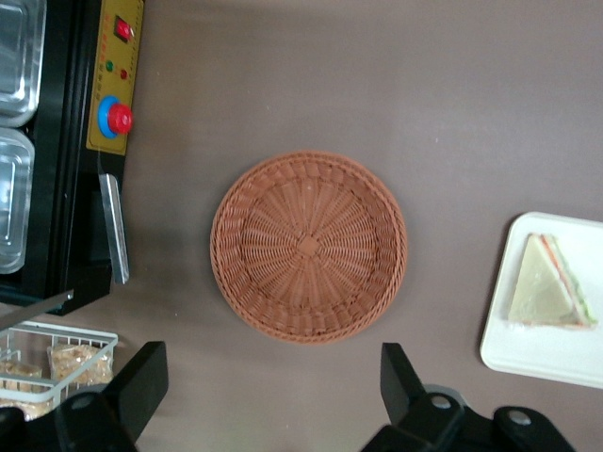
the basket at (310, 247) depth estimate: 58.7 cm
the basket at (310, 247) L/R: right
